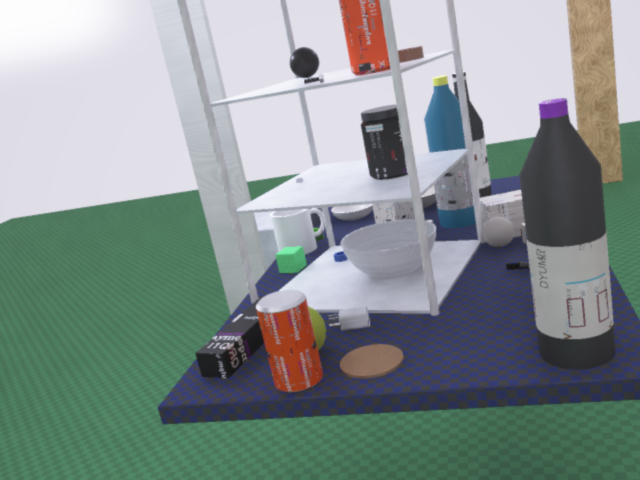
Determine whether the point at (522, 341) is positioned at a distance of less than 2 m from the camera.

Yes.

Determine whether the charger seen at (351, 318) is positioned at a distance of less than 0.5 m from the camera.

No.

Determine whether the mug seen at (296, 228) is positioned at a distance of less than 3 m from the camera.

Yes.

